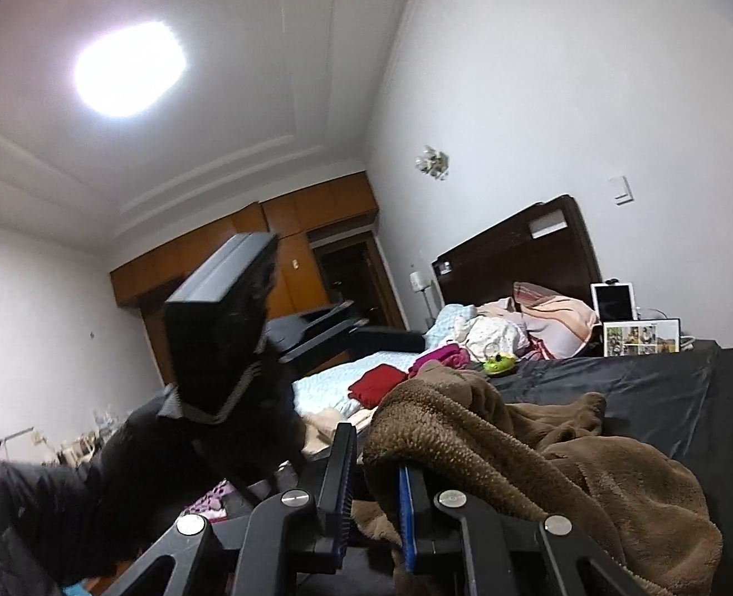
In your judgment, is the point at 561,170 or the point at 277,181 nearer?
the point at 561,170

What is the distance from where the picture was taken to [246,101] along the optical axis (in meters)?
2.30

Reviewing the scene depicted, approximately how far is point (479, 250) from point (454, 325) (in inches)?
21.28

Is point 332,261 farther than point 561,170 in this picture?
Yes

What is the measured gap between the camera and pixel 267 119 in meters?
2.64

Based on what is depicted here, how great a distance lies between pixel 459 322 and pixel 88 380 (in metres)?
3.32

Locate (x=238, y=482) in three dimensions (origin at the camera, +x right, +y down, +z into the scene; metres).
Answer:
(-0.085, 0.116, 0.187)

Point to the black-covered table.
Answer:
(731, 397)

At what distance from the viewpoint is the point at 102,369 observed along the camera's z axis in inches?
107.06

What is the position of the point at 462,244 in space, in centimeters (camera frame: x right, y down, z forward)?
(63.5, -36.4, 221.5)

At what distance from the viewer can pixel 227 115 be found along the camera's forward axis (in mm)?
2387

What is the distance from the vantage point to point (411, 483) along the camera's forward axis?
83mm

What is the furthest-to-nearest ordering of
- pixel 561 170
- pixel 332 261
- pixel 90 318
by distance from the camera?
pixel 332 261 → pixel 90 318 → pixel 561 170

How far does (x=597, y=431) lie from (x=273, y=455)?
1.154ft

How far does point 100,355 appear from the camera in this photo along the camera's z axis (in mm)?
2768

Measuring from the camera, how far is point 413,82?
204.0 cm

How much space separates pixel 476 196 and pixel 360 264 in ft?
8.12

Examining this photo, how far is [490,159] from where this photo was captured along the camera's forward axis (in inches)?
64.21
